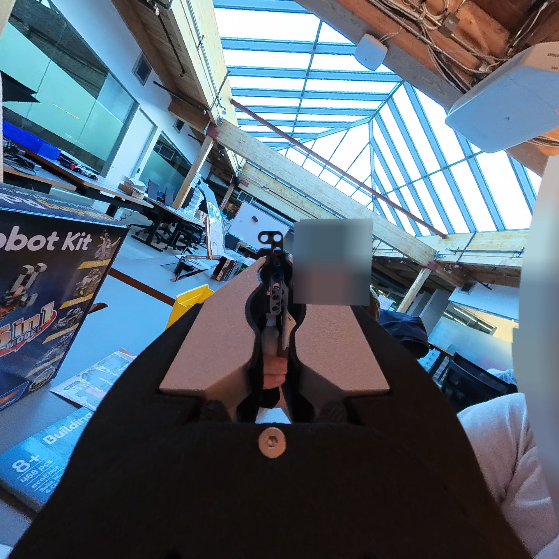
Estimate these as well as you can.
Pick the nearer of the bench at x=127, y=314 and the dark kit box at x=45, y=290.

dark kit box

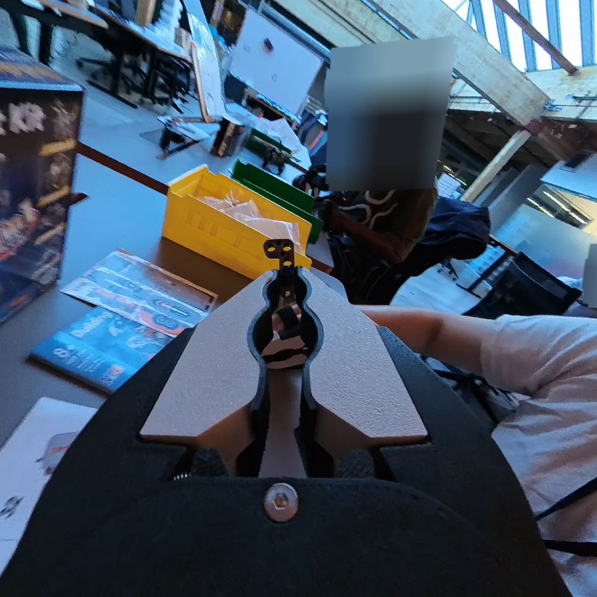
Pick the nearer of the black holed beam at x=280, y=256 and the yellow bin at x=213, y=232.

black holed beam

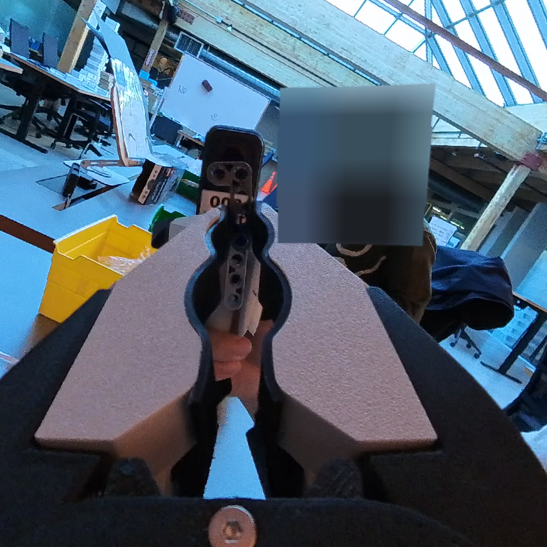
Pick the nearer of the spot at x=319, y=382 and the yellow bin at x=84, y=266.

spot at x=319, y=382

